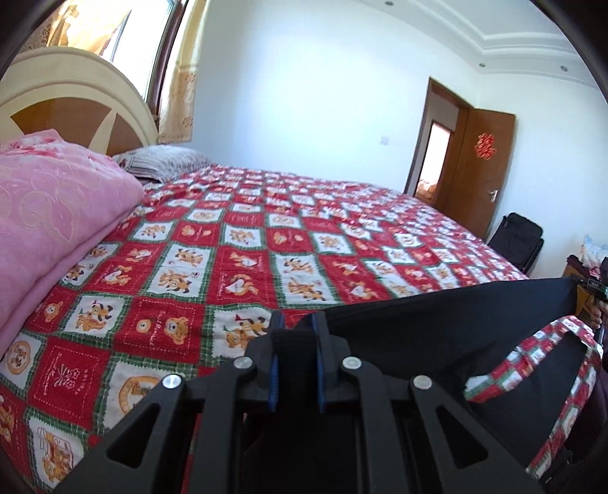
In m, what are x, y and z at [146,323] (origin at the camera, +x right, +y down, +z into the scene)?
(-0.168, 0.072, 0.214)

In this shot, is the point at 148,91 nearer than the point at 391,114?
Yes

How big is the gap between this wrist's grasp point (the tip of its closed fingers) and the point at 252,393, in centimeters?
6.6

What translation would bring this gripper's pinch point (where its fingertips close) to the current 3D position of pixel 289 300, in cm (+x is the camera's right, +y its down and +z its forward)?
(-1.0, 2.2, 18.4)

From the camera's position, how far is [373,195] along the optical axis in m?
1.259

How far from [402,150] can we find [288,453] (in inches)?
110.89

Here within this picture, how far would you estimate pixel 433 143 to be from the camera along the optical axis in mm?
3785

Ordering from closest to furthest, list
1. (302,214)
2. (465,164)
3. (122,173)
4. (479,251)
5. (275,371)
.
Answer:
(275,371) < (122,173) < (302,214) < (479,251) < (465,164)

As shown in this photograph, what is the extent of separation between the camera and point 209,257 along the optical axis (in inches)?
14.68

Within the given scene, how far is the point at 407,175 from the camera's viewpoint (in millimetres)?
2415

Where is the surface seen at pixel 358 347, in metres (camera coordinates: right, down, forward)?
(0.038, 0.055, 0.134)

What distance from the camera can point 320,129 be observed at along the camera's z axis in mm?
2044

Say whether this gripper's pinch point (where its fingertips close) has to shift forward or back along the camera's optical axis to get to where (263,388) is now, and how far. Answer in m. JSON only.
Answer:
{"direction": "back", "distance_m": 0.061}

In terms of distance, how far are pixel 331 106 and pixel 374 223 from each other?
6.007 ft

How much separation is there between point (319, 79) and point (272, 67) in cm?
47.7

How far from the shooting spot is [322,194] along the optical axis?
3.098 feet

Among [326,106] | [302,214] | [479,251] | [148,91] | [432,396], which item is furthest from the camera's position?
[326,106]

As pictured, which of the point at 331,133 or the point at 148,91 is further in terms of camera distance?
the point at 331,133

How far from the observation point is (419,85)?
72.20 inches

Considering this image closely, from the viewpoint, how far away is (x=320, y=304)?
318 mm

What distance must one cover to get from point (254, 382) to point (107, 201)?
448 millimetres

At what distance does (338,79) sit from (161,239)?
2.337m

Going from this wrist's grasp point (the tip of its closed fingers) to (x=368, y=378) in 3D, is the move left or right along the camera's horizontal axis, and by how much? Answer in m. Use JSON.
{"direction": "right", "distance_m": 0.024}

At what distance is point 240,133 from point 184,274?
6.789 ft

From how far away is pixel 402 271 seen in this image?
48.7 centimetres

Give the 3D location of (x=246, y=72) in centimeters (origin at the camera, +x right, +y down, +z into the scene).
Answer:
(-47.2, -175.4, 162.6)

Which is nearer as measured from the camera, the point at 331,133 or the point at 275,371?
the point at 275,371
